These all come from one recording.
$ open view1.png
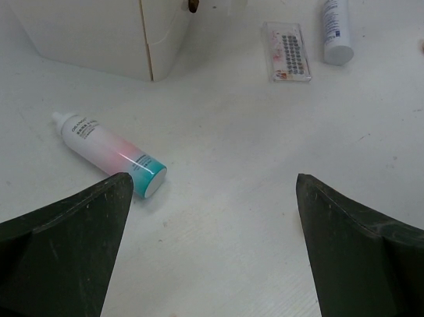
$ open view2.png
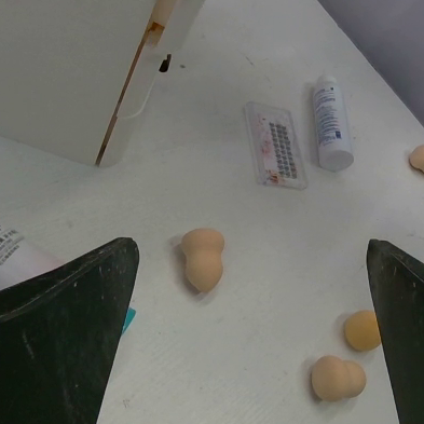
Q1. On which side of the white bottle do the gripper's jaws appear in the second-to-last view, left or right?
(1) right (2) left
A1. (2)

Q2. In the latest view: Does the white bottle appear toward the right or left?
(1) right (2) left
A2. (1)

